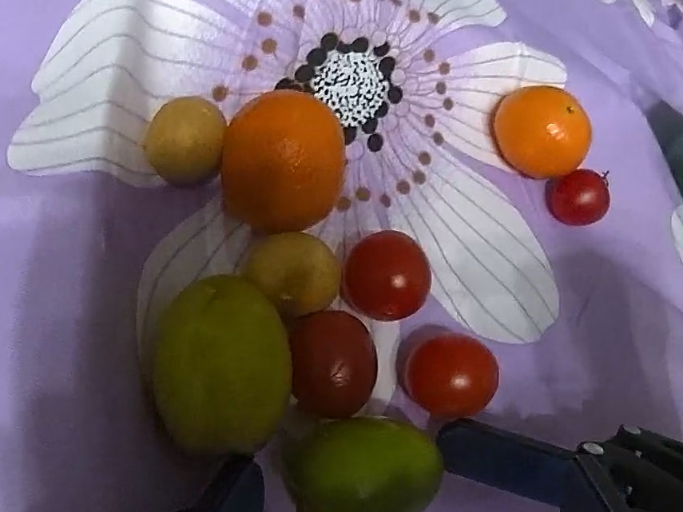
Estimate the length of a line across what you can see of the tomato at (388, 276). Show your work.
Physical size ≈ 2.7 cm
Endpoints: (348, 256), (428, 296)
Size in the image = √((428 − 348)² + (296 − 256)²) = 89 px
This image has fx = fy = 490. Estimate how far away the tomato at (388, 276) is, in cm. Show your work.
Distance = focal length × physical size / size in the image = 490 × 2.7 / 89 = 14.9 cm
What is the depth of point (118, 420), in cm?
9.8
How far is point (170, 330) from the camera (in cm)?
10.4
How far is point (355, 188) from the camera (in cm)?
17.6
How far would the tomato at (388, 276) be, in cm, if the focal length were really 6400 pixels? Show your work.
Distance = focal length × physical size / size in the image = 6400 × 2.7 / 89 = 194.2 cm
